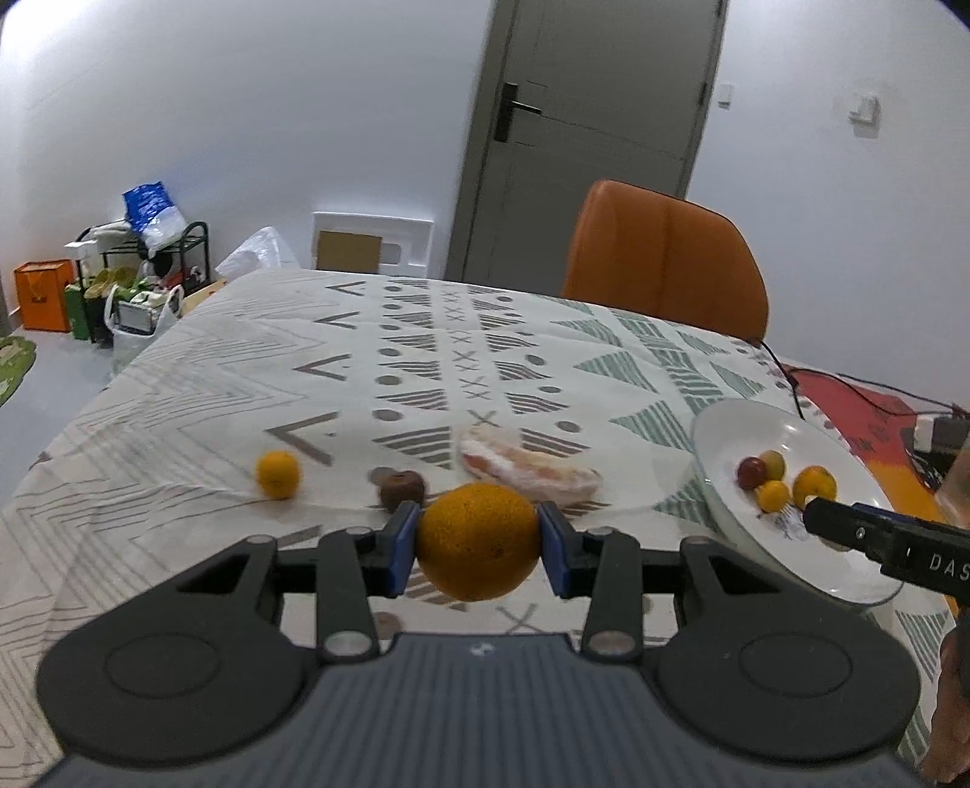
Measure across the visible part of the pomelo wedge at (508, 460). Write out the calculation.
Real size ≈ 8.9 cm
Edges: (456, 439), (595, 495)
Size in the image = √((595 - 456)² + (495 - 439)²) = 150 px
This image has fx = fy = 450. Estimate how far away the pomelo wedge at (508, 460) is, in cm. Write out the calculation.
Distance from the camera = focal length × real size / size in the image = 450 × 8.9 / 150 = 26.7 cm
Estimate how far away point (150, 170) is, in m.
1.290
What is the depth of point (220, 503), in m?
0.205
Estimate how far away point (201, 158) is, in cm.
131.8
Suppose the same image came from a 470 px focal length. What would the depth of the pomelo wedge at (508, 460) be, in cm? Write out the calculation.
Distance from the camera = focal length × real size / size in the image = 470 × 8.9 / 150 = 27.9 cm
